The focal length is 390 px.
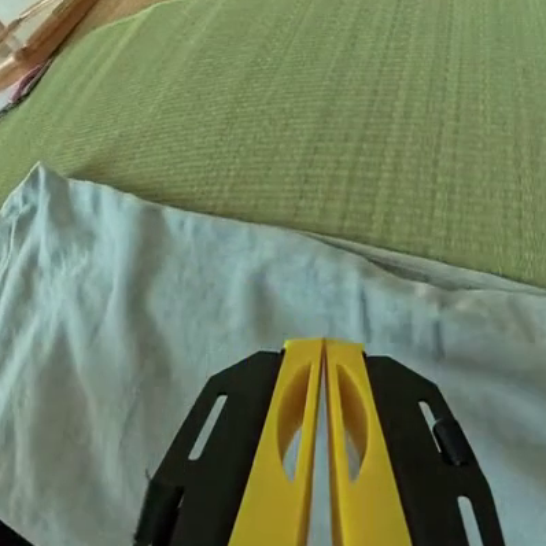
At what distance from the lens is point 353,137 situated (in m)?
0.342

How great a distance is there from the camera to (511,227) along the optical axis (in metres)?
0.256

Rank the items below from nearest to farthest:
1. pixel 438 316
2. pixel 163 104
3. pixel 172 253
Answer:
pixel 438 316
pixel 172 253
pixel 163 104

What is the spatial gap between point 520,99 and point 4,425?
1.976 ft

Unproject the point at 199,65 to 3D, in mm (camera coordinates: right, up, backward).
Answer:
(-102, 282, -491)

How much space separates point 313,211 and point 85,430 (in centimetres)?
26.8

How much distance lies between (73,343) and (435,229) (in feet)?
1.090

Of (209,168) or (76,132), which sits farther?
(76,132)

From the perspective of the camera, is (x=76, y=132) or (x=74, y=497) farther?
(x=76, y=132)

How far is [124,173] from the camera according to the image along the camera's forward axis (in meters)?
0.439

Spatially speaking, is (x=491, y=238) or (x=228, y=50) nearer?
(x=491, y=238)

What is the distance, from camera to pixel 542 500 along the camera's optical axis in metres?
0.167

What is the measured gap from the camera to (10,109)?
749 millimetres

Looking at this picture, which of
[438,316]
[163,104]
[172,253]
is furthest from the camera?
[163,104]

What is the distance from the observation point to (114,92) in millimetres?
550

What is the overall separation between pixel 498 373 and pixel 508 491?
76mm

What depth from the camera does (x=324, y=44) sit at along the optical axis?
42.4cm

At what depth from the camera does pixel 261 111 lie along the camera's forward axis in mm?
400

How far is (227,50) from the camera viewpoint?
48.6 centimetres

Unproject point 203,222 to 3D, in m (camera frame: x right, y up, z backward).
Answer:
(-0.060, 0.044, -0.338)

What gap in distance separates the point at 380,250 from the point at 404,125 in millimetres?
134

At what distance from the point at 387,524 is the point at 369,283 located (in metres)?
0.213

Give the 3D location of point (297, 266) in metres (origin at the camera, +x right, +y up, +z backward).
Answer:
(0.018, 0.005, -0.289)
